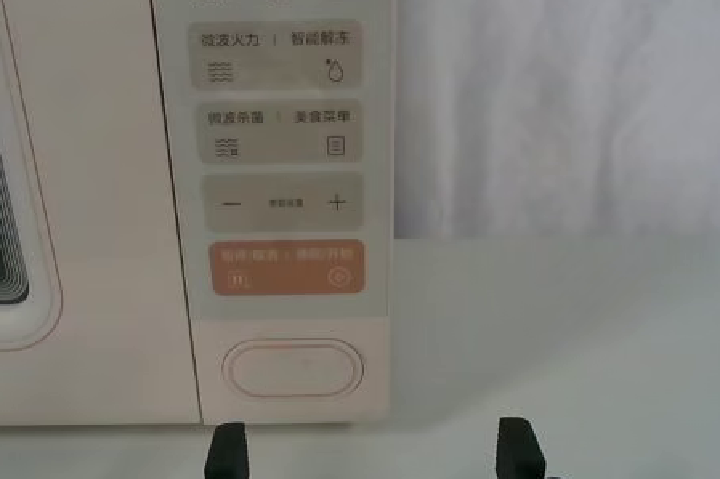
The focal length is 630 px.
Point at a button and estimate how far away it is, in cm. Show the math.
Pixel: (297, 367)
Endpoints: (223, 369), (361, 369)
Apparent size = 361 - 223 = 138 px
Real size: about 5.7 cm
Depth = focal length * real size / apparent size = 630 * 5.7 / 138 = 26.0 cm
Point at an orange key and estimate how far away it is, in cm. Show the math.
Pixel: (287, 268)
Endpoints: (210, 269), (364, 265)
Apparent size = sqrt((364 - 210)^2 + (269 - 265)^2) = 154 px
Real size: about 5.9 cm
Depth = focal length * real size / apparent size = 630 * 5.9 / 154 = 24.1 cm
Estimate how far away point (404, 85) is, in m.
0.524
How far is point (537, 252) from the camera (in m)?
0.456
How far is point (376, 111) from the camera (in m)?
0.222
